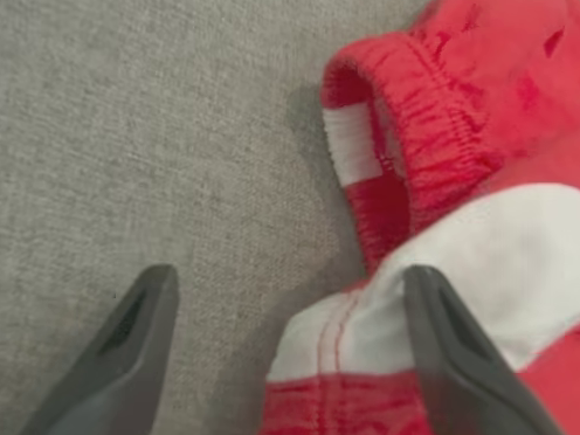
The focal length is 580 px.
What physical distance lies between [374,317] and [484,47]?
0.080 meters

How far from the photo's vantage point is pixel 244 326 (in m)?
0.125

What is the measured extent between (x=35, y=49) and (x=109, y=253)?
4.5 cm

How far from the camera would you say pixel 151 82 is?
130 mm

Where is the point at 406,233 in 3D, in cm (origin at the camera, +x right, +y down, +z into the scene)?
(3.0, 0.4, 14.6)

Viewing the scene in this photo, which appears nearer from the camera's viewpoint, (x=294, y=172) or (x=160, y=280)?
(x=160, y=280)

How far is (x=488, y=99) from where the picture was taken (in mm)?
141

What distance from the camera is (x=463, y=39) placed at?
0.473 feet

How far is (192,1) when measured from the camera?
0.144 m

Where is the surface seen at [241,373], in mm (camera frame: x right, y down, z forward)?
(-10, 34, 121)

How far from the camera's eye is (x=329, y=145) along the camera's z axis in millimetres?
156

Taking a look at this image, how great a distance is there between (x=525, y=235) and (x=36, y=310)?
96 mm

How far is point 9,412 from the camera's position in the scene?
94mm

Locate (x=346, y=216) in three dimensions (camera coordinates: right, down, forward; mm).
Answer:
(15, 0, 152)

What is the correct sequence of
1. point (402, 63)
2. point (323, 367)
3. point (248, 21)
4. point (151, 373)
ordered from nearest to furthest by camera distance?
1. point (151, 373)
2. point (323, 367)
3. point (402, 63)
4. point (248, 21)

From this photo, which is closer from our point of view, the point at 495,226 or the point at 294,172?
the point at 495,226

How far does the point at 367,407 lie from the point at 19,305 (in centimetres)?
6.5

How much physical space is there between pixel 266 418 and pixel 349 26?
12.1 centimetres

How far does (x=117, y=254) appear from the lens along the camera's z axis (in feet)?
0.371

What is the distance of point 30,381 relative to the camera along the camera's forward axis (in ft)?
0.320

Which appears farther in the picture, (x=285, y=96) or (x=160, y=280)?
(x=285, y=96)

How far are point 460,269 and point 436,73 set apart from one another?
0.049 metres

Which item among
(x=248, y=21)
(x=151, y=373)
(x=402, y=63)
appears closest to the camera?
(x=151, y=373)
